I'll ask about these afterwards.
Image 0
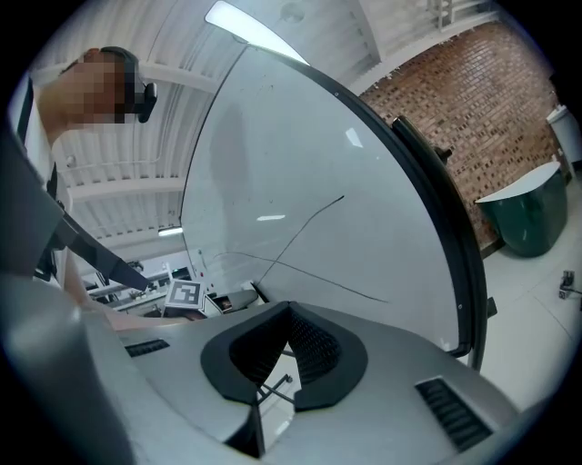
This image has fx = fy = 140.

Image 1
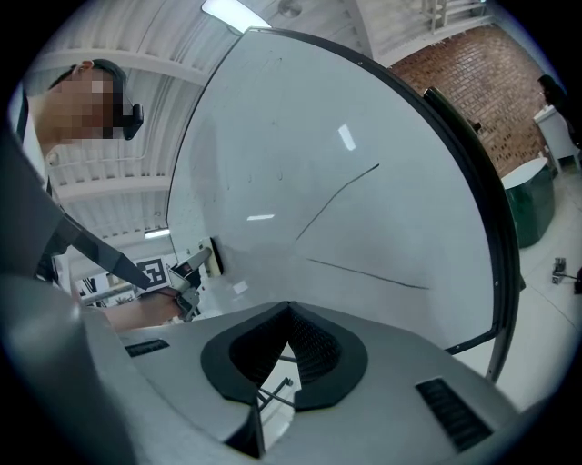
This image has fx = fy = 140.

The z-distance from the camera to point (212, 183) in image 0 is 423 mm.
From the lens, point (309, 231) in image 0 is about 219 mm away.
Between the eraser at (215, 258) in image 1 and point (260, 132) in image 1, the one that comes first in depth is point (260, 132) in image 1.
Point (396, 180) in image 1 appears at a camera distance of 119 mm.
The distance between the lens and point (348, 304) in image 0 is 195 mm.
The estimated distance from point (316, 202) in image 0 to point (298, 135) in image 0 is 118 mm.
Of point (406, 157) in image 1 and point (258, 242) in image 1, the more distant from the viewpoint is point (258, 242) in image 1.
